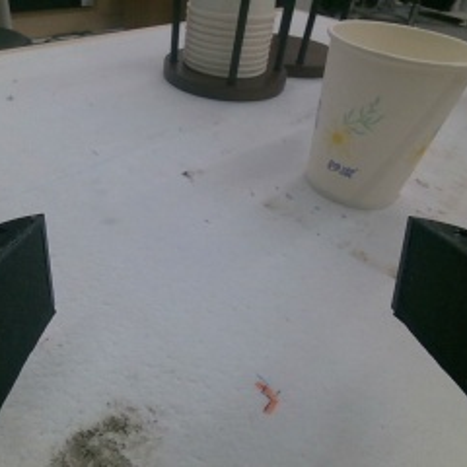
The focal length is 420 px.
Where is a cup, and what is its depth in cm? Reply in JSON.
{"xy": [401, 69], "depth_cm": 17.9}
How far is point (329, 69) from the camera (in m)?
0.203
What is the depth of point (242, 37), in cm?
30.8
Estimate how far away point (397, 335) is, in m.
0.162
